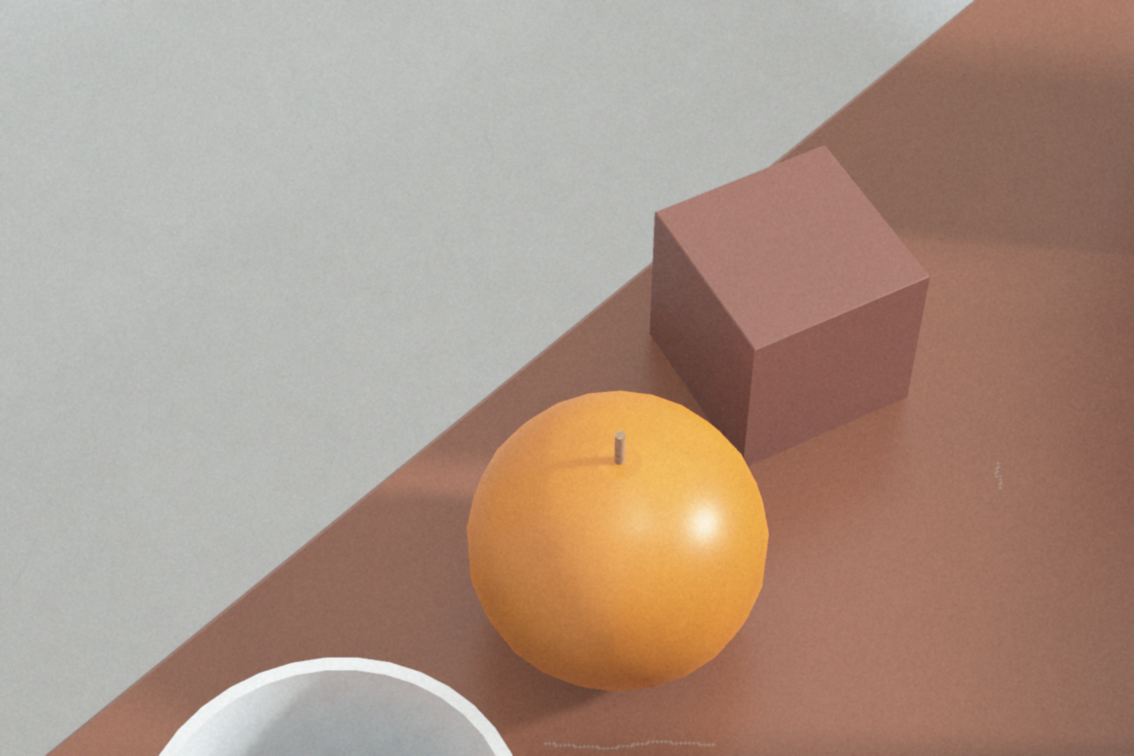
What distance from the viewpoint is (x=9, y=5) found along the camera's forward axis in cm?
176.5

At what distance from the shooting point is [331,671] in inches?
19.54

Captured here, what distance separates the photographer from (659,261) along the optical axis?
624mm

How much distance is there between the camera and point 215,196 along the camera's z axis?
164.9 cm

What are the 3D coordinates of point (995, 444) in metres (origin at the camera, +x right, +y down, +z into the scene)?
(0.115, 0.018, 0.631)

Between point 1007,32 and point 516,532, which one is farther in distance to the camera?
point 1007,32

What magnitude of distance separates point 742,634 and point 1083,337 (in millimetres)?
138

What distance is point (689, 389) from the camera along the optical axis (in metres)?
0.641

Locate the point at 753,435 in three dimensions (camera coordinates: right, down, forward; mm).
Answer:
(49, 15, 616)

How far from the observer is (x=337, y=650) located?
593 mm

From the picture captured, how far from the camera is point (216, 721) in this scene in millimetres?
492

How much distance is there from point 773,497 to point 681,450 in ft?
0.254

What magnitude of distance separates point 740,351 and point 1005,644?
100mm

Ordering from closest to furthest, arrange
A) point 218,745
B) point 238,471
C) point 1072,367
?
point 218,745 → point 1072,367 → point 238,471

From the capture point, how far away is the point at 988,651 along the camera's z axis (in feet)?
1.942

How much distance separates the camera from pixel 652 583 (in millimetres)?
538

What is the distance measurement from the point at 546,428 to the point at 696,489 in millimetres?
40

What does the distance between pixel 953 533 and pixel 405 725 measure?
0.174 metres

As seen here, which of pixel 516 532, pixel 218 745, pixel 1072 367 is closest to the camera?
pixel 218 745

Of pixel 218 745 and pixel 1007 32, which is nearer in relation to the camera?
pixel 218 745

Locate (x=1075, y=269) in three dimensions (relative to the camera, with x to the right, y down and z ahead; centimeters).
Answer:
(14.4, -3.1, 66.8)

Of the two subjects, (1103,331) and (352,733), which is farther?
(1103,331)

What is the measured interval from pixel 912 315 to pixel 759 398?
0.046 m
